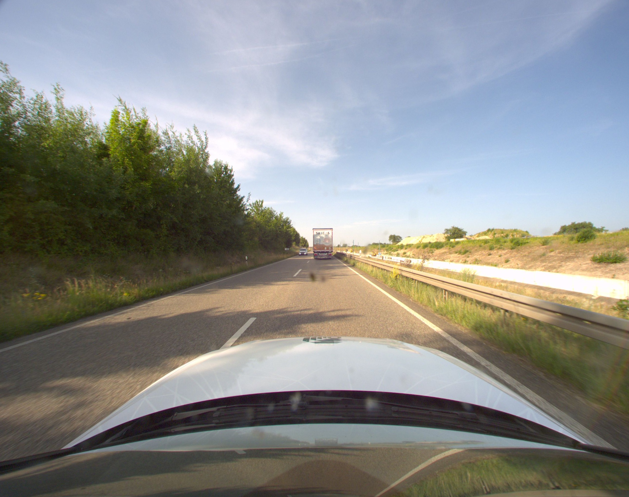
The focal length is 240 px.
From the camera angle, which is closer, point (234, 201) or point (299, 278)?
point (299, 278)

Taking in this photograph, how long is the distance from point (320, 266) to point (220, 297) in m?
12.4

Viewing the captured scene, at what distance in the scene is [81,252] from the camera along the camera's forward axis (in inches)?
400

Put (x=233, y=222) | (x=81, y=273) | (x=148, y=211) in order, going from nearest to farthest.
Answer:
(x=81, y=273)
(x=148, y=211)
(x=233, y=222)

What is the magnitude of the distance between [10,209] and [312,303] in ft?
34.9

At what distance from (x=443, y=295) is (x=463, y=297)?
696 millimetres

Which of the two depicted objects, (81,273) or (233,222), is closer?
(81,273)

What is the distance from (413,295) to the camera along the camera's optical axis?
22.9 feet

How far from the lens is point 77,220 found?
9.39m

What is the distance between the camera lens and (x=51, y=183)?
28.4 feet

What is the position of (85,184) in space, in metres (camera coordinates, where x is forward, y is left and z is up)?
(9.77, 9.71, 2.58)

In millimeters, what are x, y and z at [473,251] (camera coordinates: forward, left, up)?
(68712, -45024, -1370)

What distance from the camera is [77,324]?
5164 millimetres

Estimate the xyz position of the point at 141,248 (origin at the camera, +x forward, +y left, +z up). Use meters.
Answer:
(13.38, 10.08, -0.07)

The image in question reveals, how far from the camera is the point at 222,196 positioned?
2363 cm

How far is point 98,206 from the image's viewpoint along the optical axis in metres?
10.9

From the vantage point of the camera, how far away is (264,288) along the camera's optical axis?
9114 mm

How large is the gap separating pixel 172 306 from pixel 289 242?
205 ft

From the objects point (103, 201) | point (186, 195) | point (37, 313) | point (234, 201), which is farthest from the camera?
point (234, 201)

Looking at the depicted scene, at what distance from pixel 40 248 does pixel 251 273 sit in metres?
9.23

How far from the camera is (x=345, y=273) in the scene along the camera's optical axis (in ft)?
47.1

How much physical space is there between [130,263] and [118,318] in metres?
8.06

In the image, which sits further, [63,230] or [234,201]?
[234,201]
